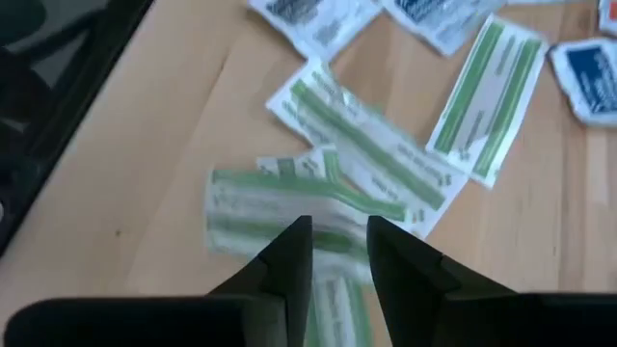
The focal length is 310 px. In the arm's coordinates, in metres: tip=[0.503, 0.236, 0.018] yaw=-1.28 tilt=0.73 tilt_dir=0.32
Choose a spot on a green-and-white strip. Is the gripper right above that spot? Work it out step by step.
Green-and-white strip: at (280, 208)
Spot straight below the gripper: (341, 234)
Offset right in the picture: about -0.025 m
Offset up in the picture: about 0.010 m
Picture right, in the arm's axes = (cos(yaw), sin(yaw)) = (cos(-1.28), sin(-1.28)) = (0.287, -0.958)
Picture up, in the arm's axes = (-sin(yaw), cos(yaw)) = (0.958, 0.287)
Move = offset right * picture right + offset up * picture up = -0.025 * (0.287, -0.958) + 0.010 * (0.958, 0.287) = (0.002, 0.027) m
Target = tip + move = (0.503, 0.236) + (0.002, 0.027) = (0.505, 0.263) m
Distance to move = sqrt(0.002^2 + 0.027^2) = 0.027 m
Lined up (within 0.02 m)? 0.027 >= 0.02, so no
